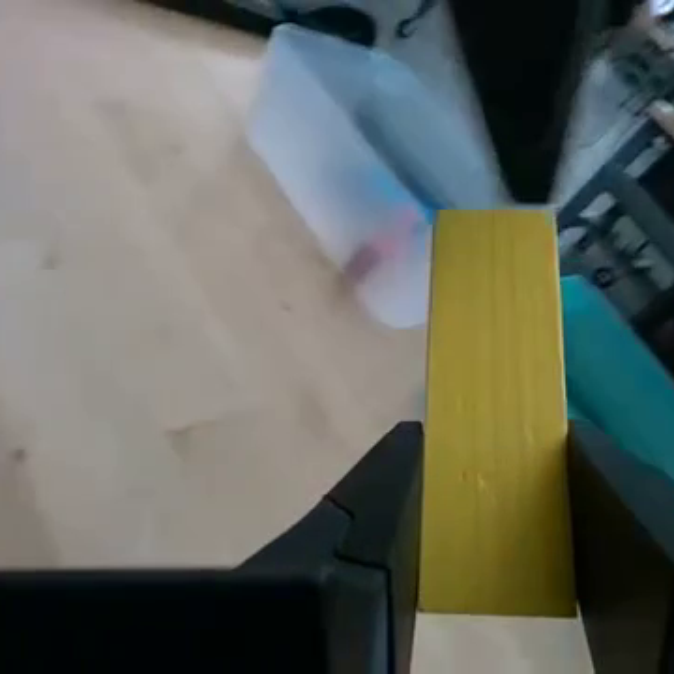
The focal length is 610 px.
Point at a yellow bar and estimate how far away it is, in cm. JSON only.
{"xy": [497, 571], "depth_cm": 8.9}
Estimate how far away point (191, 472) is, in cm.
21.4
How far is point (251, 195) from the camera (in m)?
0.339
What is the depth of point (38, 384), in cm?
20.1
